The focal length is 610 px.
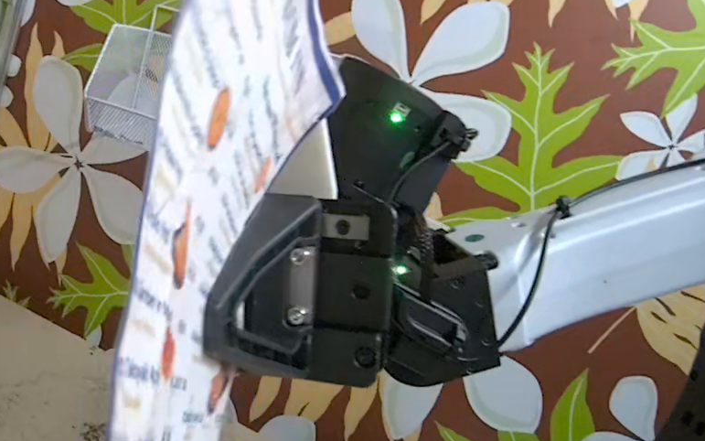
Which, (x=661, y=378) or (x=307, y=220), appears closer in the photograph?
(x=307, y=220)

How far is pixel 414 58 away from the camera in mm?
738

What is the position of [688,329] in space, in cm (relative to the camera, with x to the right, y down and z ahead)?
(33.6, 11.0, 78.6)

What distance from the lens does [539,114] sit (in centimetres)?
74.7

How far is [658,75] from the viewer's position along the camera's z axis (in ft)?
2.431

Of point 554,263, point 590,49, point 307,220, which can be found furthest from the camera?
point 590,49

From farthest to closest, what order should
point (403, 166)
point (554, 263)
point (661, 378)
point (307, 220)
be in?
point (661, 378), point (554, 263), point (403, 166), point (307, 220)

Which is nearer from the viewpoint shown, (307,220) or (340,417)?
(307,220)

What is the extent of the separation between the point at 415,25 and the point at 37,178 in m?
0.510

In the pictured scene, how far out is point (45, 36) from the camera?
2.422 feet

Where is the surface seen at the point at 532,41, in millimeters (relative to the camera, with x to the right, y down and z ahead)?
(174, -176, 736)

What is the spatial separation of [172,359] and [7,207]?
773 mm

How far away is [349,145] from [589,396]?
0.584 meters

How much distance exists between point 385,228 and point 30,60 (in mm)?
683

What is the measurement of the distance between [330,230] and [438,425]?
60.8cm

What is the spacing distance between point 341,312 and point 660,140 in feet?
1.940

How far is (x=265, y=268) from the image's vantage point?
0.206m

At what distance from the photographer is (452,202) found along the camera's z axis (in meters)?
0.763

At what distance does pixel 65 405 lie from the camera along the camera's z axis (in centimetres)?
58.9

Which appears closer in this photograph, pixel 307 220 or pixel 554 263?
pixel 307 220

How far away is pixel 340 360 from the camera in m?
0.246

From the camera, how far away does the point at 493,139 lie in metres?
0.752

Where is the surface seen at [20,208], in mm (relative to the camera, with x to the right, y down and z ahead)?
(-461, -17, 774)
